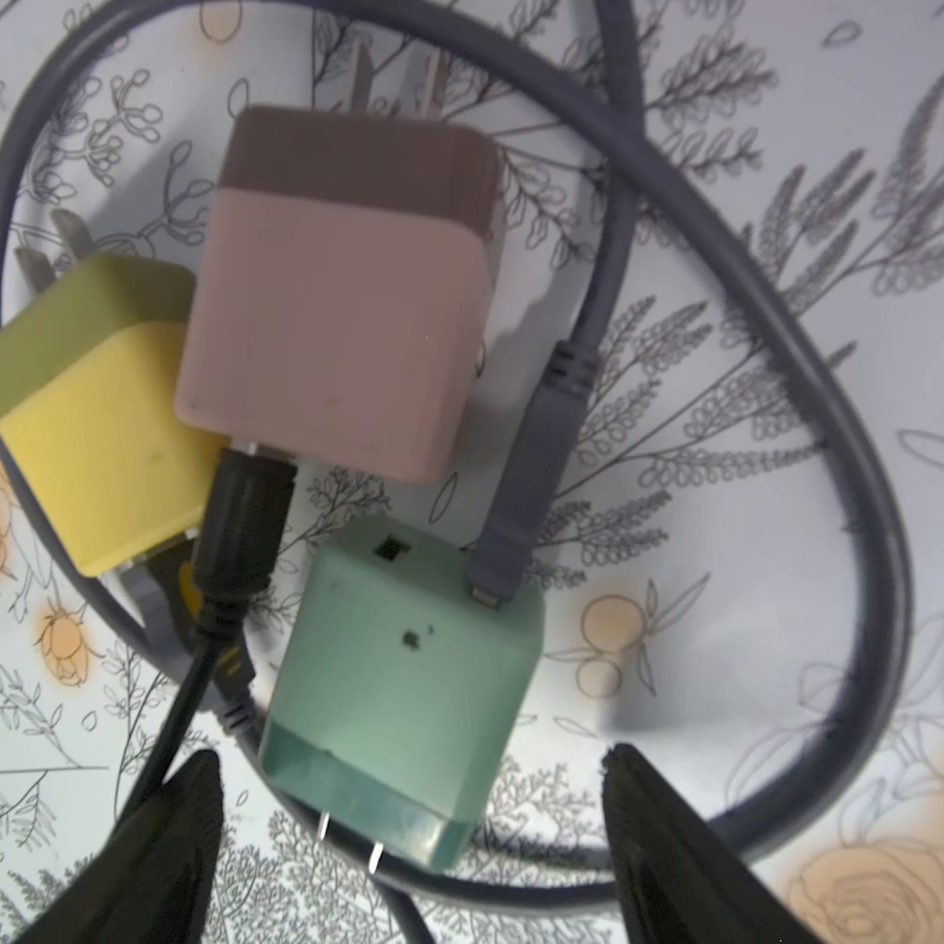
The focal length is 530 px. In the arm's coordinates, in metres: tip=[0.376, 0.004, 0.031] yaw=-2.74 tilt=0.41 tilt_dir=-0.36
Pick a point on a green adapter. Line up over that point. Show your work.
Green adapter: pixel (407, 666)
Where the gripper would land: (410, 777)
Gap right in the image ≈ 0.002 m
Gap up in the image ≈ 0.025 m
Image right, in the arm's axes = (cos(yaw), sin(yaw)) = (cos(-2.74), sin(-2.74)) = (-0.920, -0.391)
Image up, in the arm's axes = (-sin(yaw), cos(yaw)) = (0.391, -0.920)
Move = gap right · image right + gap up · image up = 0.002 · (-0.920, -0.391) + 0.025 · (0.391, -0.920) = (0.008, -0.024) m
New position = tip + move = (0.376, 0.004) + (0.008, -0.024) = (0.384, -0.020) m
Length of the move = √(0.008² + (-0.024)²) = 0.025 m
Already lined up (within 0.02 m)? 0.025 ≥ 0.02, so no
